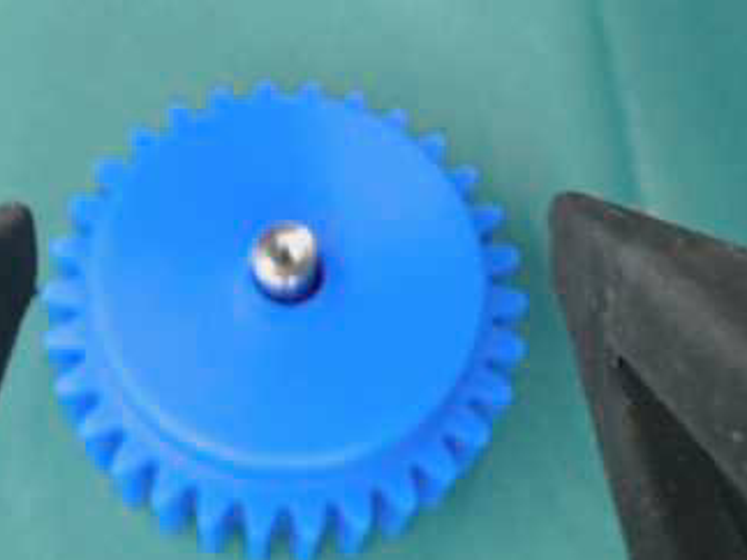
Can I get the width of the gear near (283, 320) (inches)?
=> I'd say 3.6 in.
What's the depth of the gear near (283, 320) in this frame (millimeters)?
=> 270 mm or so.
